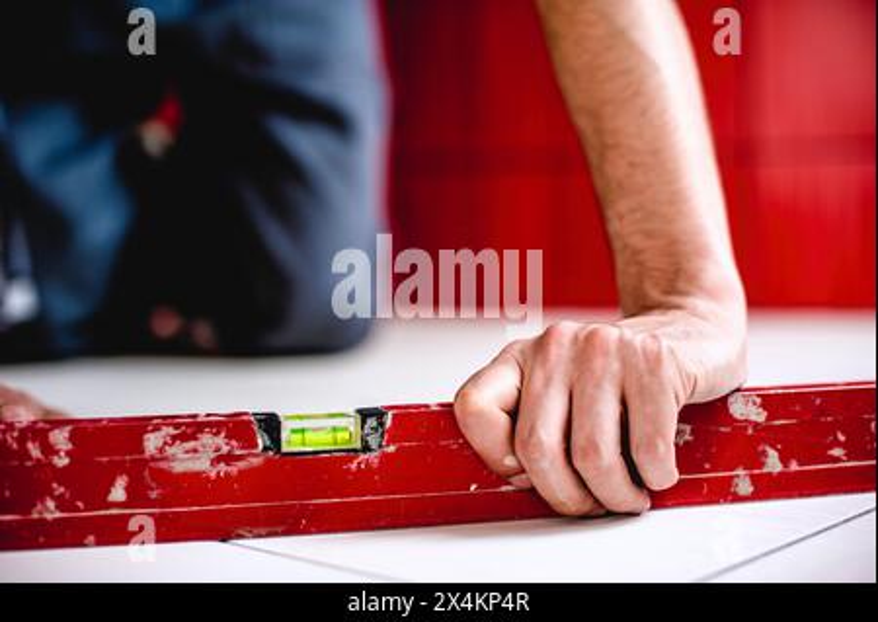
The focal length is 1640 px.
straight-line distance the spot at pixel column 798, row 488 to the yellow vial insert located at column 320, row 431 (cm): 25.9
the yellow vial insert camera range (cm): 79.5
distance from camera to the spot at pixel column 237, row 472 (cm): 79.1
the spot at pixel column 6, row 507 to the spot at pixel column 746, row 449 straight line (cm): 37.2
